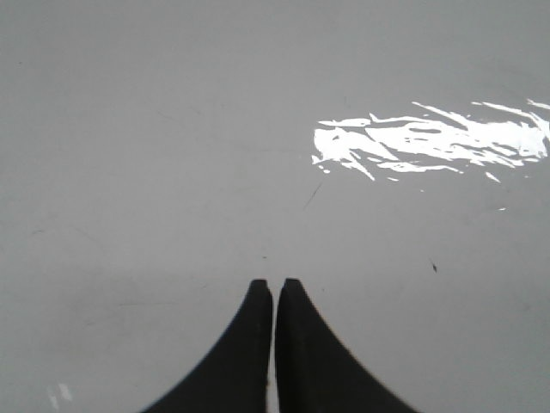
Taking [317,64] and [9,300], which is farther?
[317,64]

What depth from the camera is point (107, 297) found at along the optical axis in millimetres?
202

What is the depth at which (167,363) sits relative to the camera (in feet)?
0.63

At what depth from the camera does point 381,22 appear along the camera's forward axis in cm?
26.7

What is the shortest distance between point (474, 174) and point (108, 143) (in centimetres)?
19.8

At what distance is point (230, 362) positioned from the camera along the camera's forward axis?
74mm

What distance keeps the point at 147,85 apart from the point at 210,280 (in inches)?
4.73

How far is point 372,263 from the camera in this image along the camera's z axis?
0.21 meters

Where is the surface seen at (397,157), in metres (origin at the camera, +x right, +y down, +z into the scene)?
(0.066, -0.017, 0.230)

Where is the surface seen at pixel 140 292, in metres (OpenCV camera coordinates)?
(-0.064, 0.049, 0.203)

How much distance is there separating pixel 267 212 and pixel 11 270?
0.13 m

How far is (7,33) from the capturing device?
263 mm

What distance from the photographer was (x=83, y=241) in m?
0.21

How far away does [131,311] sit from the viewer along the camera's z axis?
19.9cm

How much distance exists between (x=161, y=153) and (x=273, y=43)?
3.82 inches

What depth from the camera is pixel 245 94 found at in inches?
9.65

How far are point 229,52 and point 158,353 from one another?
0.561ft

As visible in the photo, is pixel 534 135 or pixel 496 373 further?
pixel 534 135

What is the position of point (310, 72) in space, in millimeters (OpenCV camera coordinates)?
(21, -69, 251)

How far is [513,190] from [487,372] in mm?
92

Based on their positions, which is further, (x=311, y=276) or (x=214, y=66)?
(x=214, y=66)
